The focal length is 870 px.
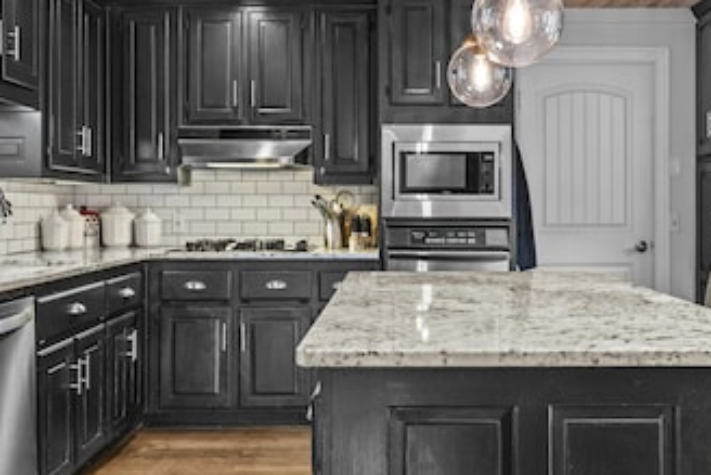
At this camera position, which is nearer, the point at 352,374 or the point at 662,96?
the point at 352,374

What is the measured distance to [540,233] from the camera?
544 centimetres

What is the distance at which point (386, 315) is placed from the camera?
200cm

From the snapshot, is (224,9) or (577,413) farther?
(224,9)

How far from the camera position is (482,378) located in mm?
1599

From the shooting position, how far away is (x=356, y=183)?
5033mm

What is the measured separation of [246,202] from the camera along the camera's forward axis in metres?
5.34

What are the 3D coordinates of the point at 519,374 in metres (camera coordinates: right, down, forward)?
(0.30, 0.25, 1.59)

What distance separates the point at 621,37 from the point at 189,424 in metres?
3.48

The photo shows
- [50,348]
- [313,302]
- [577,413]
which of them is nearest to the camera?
[577,413]

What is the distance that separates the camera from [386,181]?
472 cm

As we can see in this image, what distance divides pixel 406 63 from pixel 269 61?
83 centimetres

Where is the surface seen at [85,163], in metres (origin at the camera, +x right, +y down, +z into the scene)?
(-1.43, -0.39, 4.66)

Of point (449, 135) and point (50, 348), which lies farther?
point (449, 135)

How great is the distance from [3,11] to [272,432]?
2429 millimetres

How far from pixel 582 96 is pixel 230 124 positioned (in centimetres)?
220

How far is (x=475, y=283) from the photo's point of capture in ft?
9.72

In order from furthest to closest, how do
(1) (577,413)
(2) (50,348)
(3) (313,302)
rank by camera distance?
(3) (313,302)
(2) (50,348)
(1) (577,413)

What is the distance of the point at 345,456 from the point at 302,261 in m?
3.07

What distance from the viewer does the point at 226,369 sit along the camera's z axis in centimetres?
468

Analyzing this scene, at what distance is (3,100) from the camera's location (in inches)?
143

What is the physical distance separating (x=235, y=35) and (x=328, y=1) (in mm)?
573

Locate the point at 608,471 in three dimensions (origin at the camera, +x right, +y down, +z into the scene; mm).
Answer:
(467, 432, 1594)
